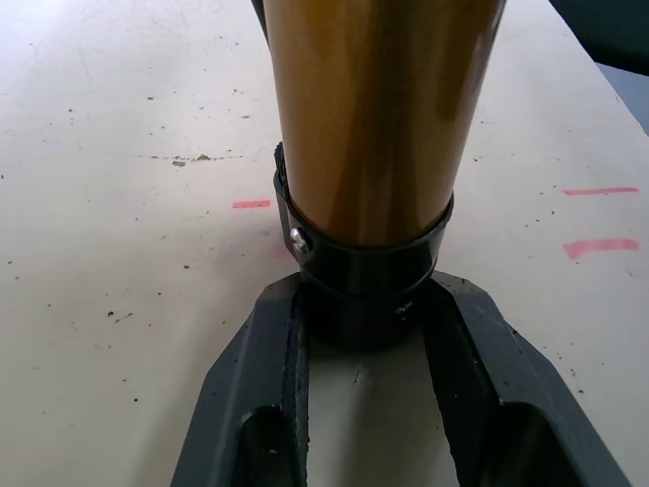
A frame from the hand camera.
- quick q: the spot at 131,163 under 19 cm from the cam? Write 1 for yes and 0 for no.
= 1
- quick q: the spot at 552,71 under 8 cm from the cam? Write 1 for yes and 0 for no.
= 0
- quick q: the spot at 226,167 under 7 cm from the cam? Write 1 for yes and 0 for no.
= 0
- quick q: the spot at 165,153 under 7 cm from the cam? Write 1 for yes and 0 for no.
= 0
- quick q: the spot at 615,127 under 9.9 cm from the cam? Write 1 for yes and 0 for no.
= 0
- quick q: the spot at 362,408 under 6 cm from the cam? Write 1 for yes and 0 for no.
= 0
